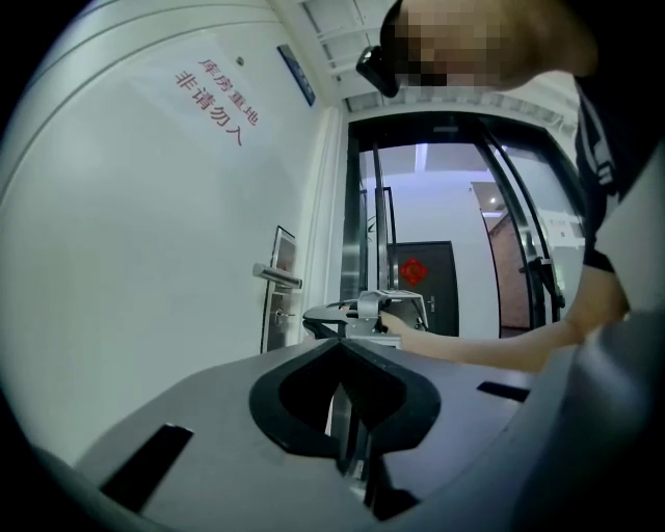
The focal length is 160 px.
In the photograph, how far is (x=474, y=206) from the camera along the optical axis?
2.888 metres

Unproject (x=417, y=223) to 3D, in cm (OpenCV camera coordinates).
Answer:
(188.7, -93.3, 324.1)

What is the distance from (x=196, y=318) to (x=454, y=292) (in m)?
3.593

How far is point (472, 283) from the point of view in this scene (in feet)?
8.401

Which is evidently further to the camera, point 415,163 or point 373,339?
point 415,163

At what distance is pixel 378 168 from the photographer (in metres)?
0.820

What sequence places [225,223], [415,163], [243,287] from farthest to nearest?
[415,163], [243,287], [225,223]

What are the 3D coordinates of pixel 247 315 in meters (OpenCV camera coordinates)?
(-0.163, 0.096, 0.269)

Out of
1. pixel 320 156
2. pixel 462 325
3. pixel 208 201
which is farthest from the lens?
pixel 462 325

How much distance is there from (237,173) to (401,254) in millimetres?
3371

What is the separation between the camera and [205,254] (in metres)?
0.197

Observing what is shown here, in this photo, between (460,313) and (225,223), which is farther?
(460,313)

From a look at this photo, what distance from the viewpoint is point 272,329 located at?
1.050ft

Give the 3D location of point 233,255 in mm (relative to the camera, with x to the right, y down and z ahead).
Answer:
(-176, -18, 247)

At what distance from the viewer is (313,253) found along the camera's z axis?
1.457 ft

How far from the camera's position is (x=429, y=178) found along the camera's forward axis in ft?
11.164

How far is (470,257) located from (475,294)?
78.8 cm

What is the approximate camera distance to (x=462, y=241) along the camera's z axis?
281.6cm

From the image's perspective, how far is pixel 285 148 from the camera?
1.209 ft

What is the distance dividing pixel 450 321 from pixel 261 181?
3513 mm

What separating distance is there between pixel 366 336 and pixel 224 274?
235 mm

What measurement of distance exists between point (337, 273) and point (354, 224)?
0.866 feet

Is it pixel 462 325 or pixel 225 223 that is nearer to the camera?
pixel 225 223
